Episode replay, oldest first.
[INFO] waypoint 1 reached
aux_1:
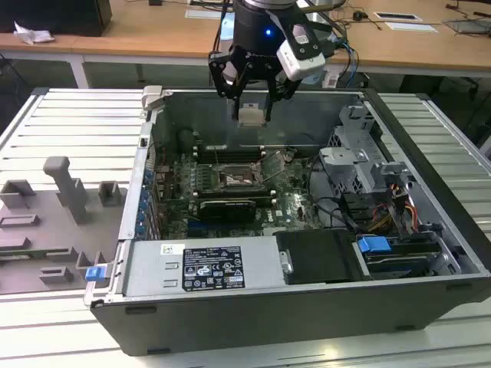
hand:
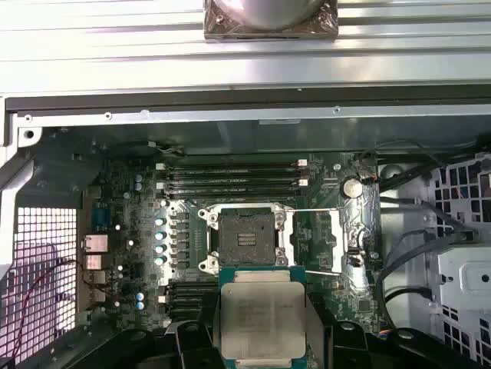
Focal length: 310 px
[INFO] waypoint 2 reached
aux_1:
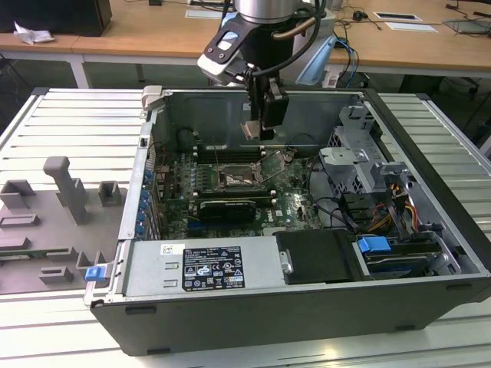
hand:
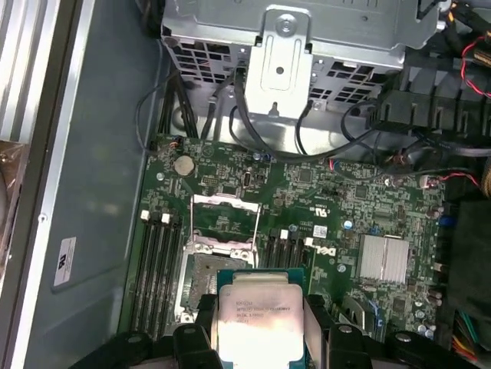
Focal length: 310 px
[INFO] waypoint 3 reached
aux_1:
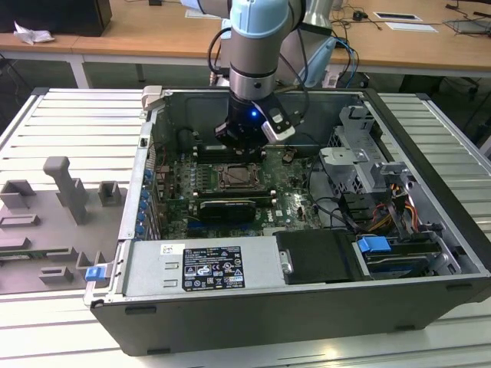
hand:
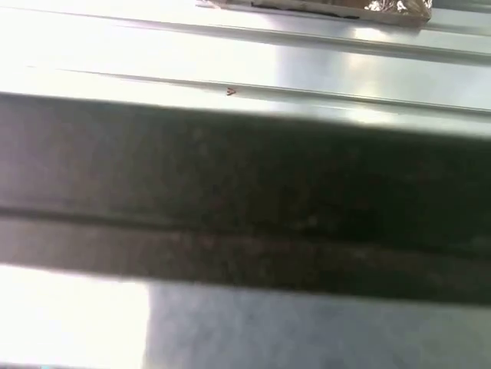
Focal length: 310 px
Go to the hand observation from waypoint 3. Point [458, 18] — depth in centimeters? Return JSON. {"estimate_cm": 20.8}
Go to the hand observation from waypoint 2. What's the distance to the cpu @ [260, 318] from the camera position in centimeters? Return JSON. {"estimate_cm": 15.3}
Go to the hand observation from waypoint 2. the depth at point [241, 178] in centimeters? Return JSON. {"estimate_cm": 31.0}
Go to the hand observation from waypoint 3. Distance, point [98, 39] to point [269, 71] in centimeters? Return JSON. {"estimate_cm": 11.6}
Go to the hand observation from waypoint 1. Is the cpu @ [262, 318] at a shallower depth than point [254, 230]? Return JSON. {"estimate": true}
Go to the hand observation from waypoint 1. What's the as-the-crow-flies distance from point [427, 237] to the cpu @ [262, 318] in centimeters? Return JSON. {"estimate_cm": 26.1}
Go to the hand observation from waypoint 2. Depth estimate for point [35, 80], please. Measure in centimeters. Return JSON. {"estimate_cm": 34.4}
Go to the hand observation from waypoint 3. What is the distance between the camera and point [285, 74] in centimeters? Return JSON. {"estimate_cm": 20.4}
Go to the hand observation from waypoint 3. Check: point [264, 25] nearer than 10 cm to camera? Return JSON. {"estimate": false}
